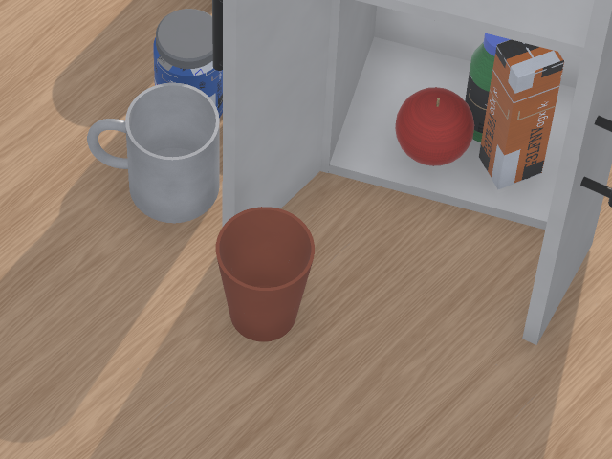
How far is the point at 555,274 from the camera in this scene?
6.658ft

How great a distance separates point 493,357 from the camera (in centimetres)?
211.1

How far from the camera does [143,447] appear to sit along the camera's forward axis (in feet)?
6.739

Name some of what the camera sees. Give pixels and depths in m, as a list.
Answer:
- cup (264, 262): 2.113 m
- box (519, 111): 2.089 m

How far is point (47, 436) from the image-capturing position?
2057 millimetres

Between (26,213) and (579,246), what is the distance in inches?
19.50

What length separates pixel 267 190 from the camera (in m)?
2.131

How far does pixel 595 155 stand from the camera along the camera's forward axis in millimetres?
1946

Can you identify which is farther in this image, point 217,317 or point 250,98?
point 217,317

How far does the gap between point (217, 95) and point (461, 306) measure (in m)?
0.294

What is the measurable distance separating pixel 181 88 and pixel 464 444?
0.399 m

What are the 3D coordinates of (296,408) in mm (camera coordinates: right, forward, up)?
(-8, 2078, -154)

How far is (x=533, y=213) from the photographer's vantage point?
2.176 meters

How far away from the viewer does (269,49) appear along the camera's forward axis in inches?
76.80

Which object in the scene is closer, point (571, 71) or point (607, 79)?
point (607, 79)

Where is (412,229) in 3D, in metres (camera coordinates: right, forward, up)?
(0.096, 2.179, 0.000)

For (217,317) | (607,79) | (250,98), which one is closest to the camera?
(607,79)

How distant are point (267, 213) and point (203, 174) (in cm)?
9.4
